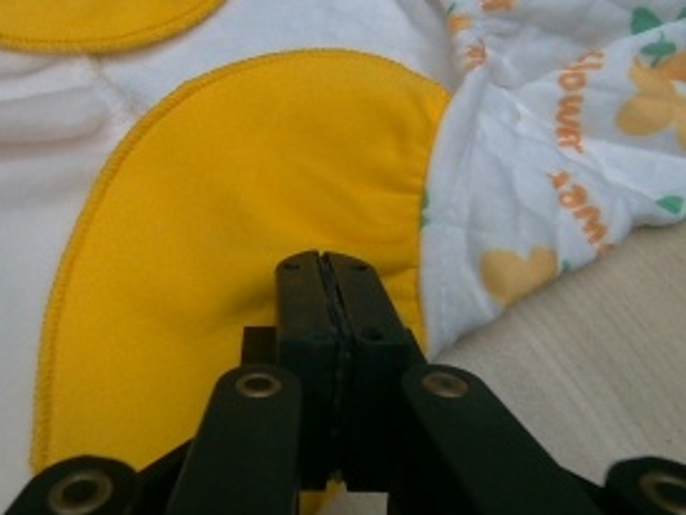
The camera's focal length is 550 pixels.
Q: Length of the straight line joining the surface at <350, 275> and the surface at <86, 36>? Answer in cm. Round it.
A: 10 centimeters
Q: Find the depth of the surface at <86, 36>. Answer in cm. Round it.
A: 13 centimeters
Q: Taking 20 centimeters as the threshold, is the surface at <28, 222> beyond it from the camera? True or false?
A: false
